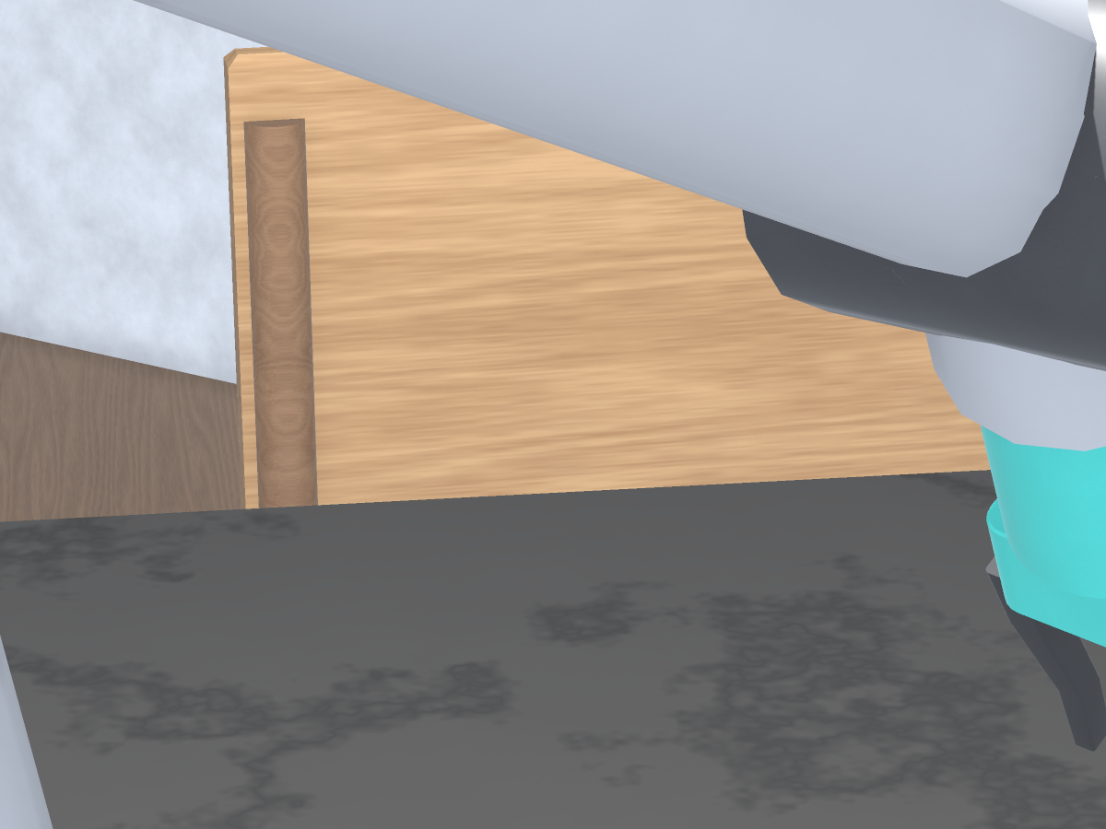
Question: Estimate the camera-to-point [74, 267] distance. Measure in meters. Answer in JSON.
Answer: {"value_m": 4.15}

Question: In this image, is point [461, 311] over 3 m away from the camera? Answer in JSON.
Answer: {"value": false}

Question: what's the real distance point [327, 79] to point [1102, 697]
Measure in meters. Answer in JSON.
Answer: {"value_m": 0.73}

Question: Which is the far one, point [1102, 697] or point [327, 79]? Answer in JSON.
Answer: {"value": "point [327, 79]"}

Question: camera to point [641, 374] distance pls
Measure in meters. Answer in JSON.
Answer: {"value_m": 1.89}

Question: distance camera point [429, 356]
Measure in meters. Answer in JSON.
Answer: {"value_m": 1.87}

